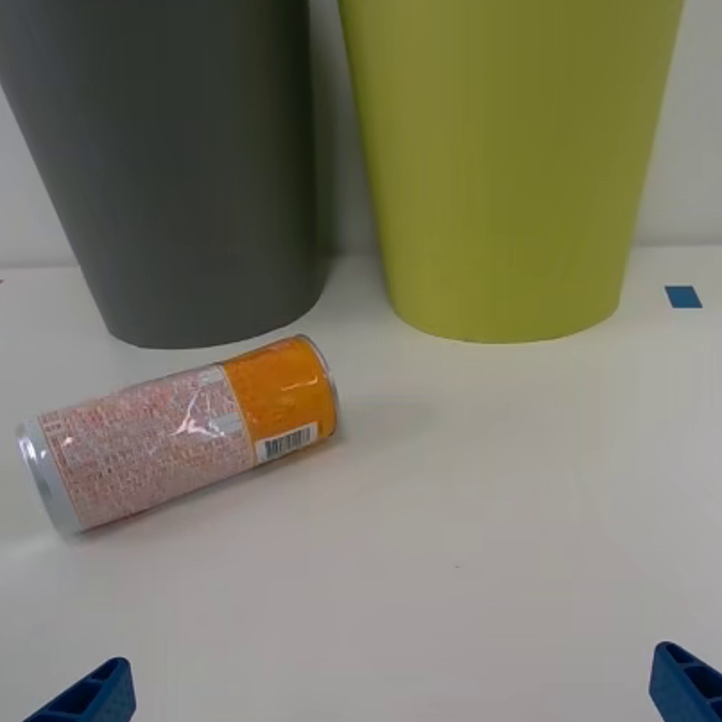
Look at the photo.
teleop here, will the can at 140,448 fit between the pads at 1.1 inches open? nope
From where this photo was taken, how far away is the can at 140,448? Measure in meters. 0.290 meters from the camera.
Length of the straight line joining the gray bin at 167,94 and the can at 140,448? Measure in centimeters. I get 20.0 centimeters.
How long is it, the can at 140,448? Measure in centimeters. About 13.1 centimeters.
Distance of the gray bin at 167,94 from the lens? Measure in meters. I'd estimate 0.362 meters.
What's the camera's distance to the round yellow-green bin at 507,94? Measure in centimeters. Approximately 34.3 centimeters.
